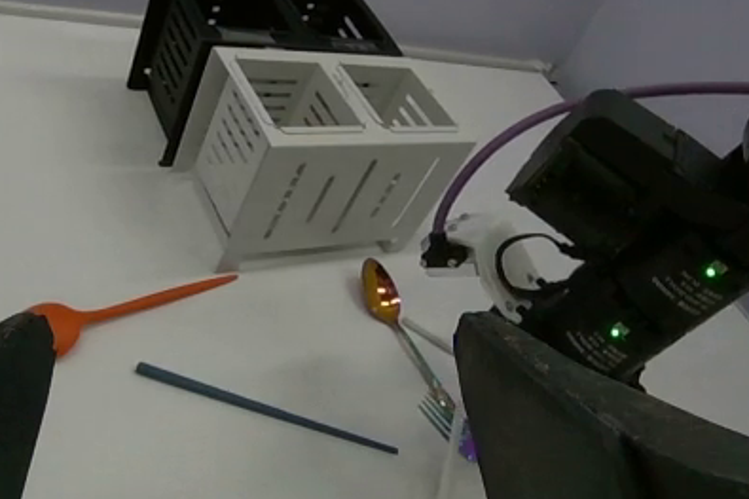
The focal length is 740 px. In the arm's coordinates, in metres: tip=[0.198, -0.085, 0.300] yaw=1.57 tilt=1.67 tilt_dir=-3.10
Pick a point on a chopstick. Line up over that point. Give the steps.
Chopstick: at (148, 370)
Where the gripper would land: below the picture
Offset right in the picture ≈ 0.018 m
Offset up in the picture ≈ 0.188 m
Picture right, in the arm's axes = (cos(yaw), sin(yaw)) = (cos(1.57), sin(1.57)) = (0.001, 1.000)
Picture up, in the arm's axes = (-sin(yaw), cos(yaw)) = (-1.000, 0.001)
Move = offset right × picture right + offset up × picture up = 0.018 × (0.001, 1.000) + 0.188 × (-1.000, 0.001) = (-0.188, 0.018) m
New position = tip + move = (0.198, -0.085) + (-0.188, 0.018) = (0.010, -0.067) m
Length of the move = √((-0.188)² + 0.018²) = 0.189 m
Lined up before moving (within 0.02 m)? 0.189 ≥ 0.02, so no
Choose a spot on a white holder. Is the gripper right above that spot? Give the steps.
White holder: at (311, 148)
Where the gripper would land: below the picture
Offset right in the picture ≈ 0.086 m
Offset up in the picture ≈ 0.300 m
Picture right, in the arm's axes = (cos(yaw), sin(yaw)) = (cos(1.57), sin(1.57)) = (0.001, 1.000)
Picture up, in the arm's axes = (-sin(yaw), cos(yaw)) = (-1.000, 0.001)
Move = offset right × picture right + offset up × picture up = 0.086 × (0.001, 1.000) + 0.300 × (-1.000, 0.001) = (-0.300, 0.086) m
New position = tip + move = (0.198, -0.085) + (-0.300, 0.086) = (-0.102, 0.001) m
Length of the move = √((-0.300)² + 0.086²) = 0.312 m
Lined up (within 0.02 m)? 0.312 ≥ 0.02, so no
